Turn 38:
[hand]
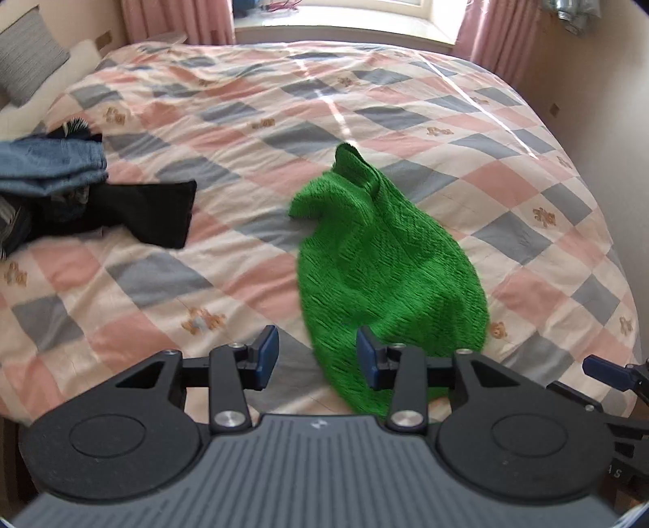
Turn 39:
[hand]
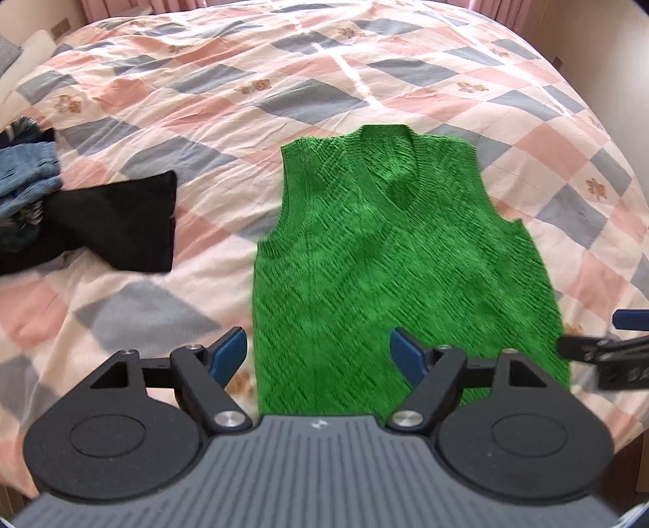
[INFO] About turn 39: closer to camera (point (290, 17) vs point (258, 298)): Point (258, 298)
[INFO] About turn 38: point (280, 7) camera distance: 63.3 inches
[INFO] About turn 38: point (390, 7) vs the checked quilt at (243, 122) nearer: The checked quilt at (243, 122)
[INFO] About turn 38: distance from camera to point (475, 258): 21.0 inches
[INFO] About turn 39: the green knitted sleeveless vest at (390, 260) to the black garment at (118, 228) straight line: 15.5 inches
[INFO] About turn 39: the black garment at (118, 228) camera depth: 15.1 inches
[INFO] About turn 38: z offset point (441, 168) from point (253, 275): 5.3 inches
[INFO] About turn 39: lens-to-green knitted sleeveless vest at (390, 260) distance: 14.4 inches
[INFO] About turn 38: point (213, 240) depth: 21.8 inches
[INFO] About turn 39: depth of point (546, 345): 12.3 inches
